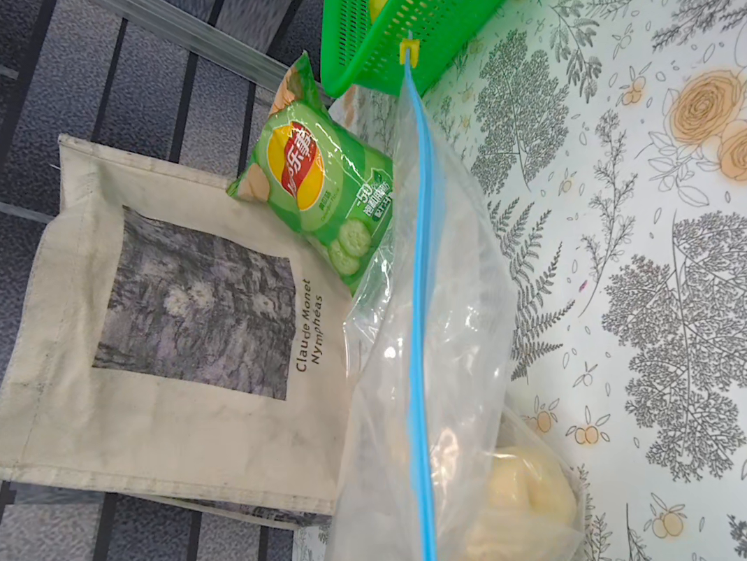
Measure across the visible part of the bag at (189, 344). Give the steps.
Real size ~ 30.4 cm
Edges: (151, 494), (227, 195)
Apparent size = sqrt((227 - 151)**2 + (494 - 195)**2) = 309 px
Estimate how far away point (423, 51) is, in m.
0.467
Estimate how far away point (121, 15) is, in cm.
69.2
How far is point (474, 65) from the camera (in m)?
0.458
